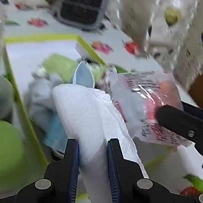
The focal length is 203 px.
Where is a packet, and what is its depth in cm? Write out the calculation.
Pixel: (140, 100)
Edge pixels: (140, 72), (154, 143)
Size in the image = √((154 - 140)² + (143 - 72)²) = 72 px
True size ≈ 6.5 cm
Distance from the camera = focal length · true size / size in the image = 203 · 6.5 / 72 = 18.3 cm
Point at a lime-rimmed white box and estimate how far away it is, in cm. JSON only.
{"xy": [39, 46], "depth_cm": 36.6}
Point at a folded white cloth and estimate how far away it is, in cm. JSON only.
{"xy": [91, 120], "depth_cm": 13.0}
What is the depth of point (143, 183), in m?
0.077
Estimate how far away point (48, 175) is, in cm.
8.7
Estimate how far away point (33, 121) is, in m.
0.221
